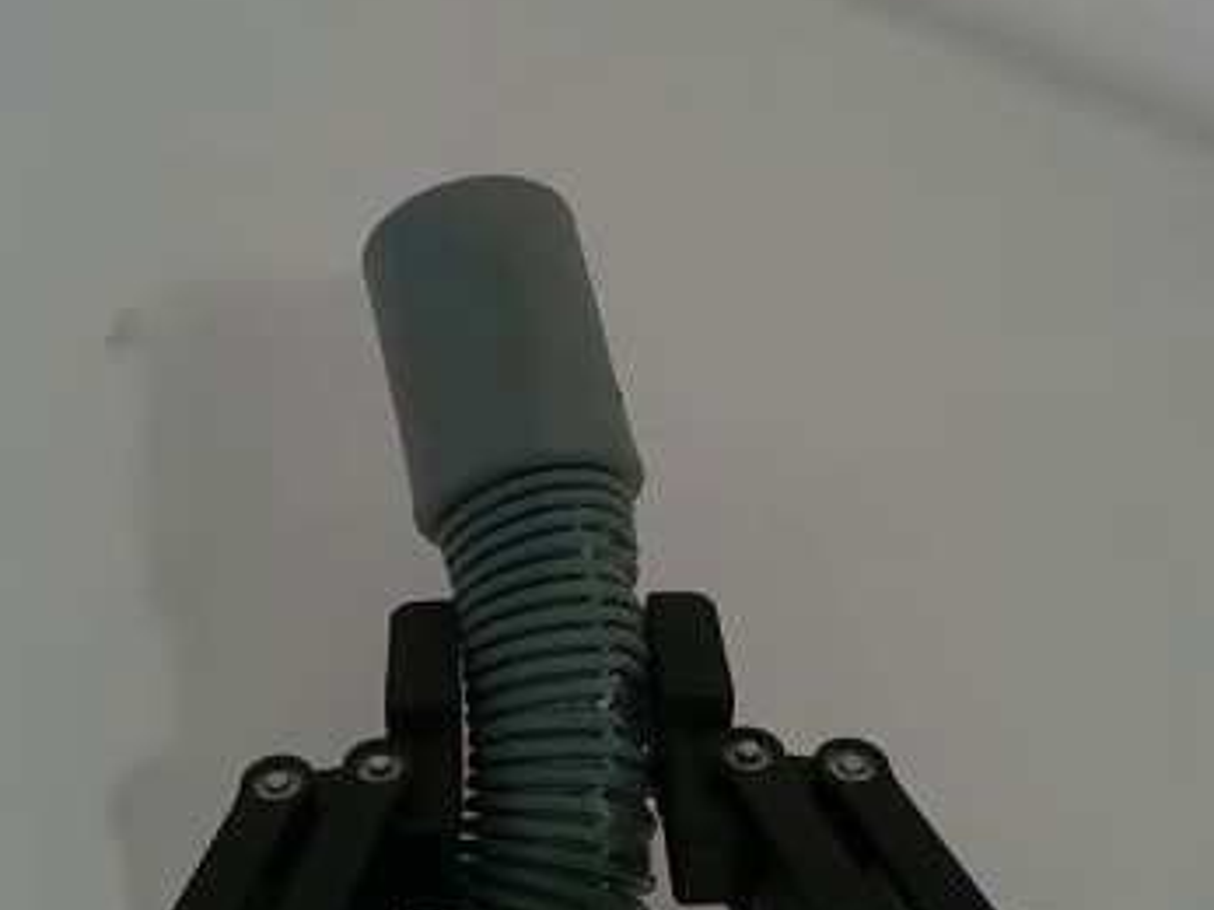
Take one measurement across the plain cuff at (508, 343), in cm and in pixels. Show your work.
Actual span: about 2.9 cm
Endpoints: (388, 375), (601, 319)
Apparent span = sqrt((601 - 388)^2 + (375 - 319)^2) = 220 px
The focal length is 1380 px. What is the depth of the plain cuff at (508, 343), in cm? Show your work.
Distance from the camera = focal length * actual span / apparent span = 1380 * 2.9 / 220 = 18.2 cm
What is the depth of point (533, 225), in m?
0.185
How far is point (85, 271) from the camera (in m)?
0.253
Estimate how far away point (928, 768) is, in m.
0.227
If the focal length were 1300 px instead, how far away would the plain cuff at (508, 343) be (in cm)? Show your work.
Distance from the camera = focal length * actual span / apparent span = 1300 * 2.9 / 220 = 17.1 cm
